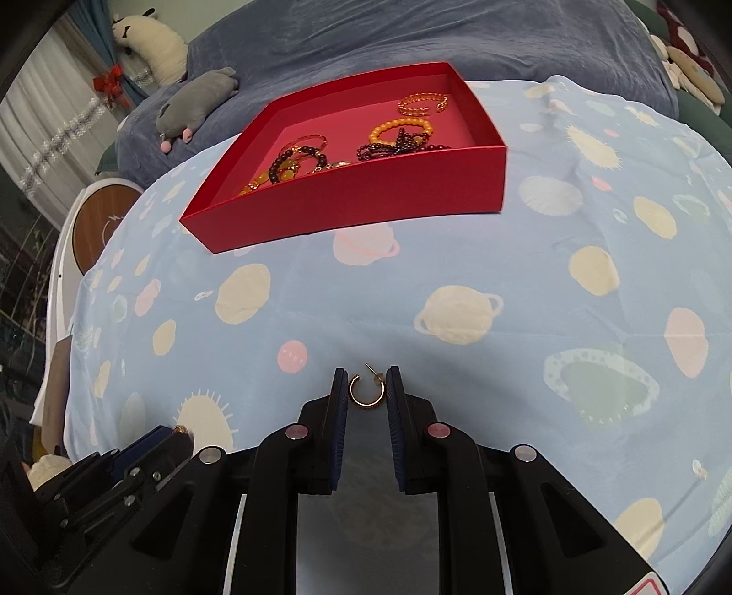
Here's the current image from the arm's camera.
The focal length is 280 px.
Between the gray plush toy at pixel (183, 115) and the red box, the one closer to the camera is the red box.
